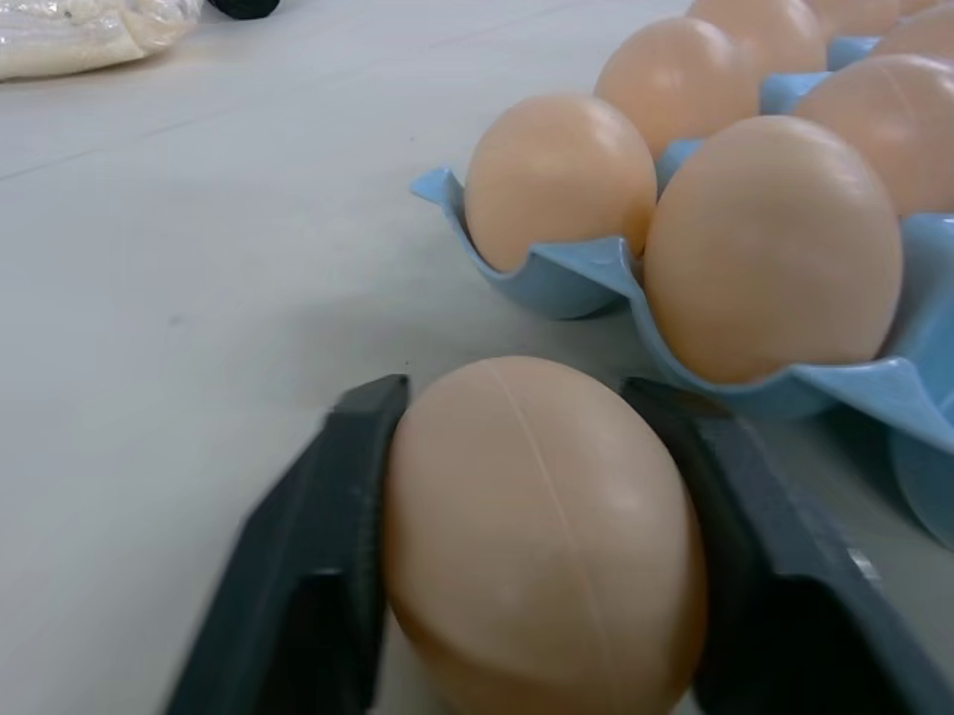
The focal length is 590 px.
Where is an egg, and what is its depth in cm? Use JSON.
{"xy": [544, 569], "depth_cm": 6.1}
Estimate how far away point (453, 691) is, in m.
0.07
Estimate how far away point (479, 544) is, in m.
0.06
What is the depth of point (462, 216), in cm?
12.3
